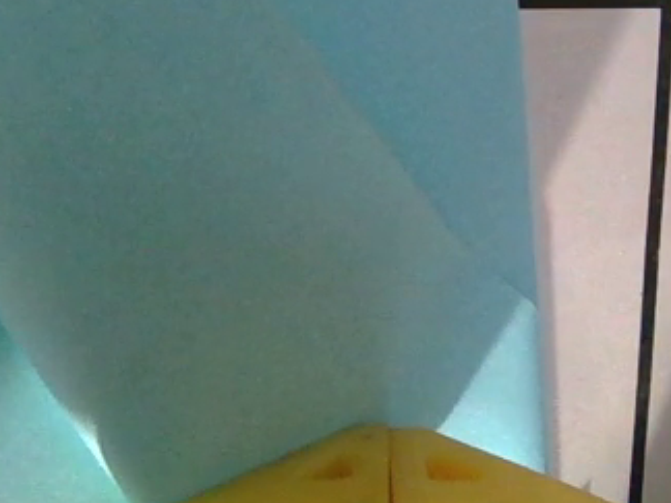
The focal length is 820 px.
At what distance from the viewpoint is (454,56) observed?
0.091m

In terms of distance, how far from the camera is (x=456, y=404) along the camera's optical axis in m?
0.105

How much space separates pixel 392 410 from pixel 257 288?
0.085 feet

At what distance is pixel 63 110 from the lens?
0.067 metres

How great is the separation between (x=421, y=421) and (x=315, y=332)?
0.022 meters

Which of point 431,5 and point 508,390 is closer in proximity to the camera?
point 431,5

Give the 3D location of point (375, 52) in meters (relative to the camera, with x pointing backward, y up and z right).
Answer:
(-0.084, 0.021, 0.004)

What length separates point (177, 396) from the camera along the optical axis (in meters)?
0.080

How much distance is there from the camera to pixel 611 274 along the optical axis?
119 mm

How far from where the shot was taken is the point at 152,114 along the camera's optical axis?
0.071 m

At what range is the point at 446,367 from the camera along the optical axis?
0.334 feet

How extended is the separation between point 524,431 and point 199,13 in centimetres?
7.3

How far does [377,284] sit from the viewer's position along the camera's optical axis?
0.092 metres

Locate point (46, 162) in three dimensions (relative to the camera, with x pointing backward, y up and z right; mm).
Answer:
(-67, 7, -23)

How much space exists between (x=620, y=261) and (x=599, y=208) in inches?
0.43

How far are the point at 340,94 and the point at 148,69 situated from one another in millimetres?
21

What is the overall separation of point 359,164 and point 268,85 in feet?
0.047

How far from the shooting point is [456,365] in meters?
0.103

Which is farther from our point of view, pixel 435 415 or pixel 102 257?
pixel 435 415

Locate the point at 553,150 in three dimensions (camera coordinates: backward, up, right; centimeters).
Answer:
(-10.5, 1.3, 2.8)

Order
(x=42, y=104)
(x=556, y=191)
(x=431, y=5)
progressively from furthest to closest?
(x=556, y=191) → (x=431, y=5) → (x=42, y=104)

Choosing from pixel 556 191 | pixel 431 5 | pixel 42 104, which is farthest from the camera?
pixel 556 191

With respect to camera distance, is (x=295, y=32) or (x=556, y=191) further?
(x=556, y=191)
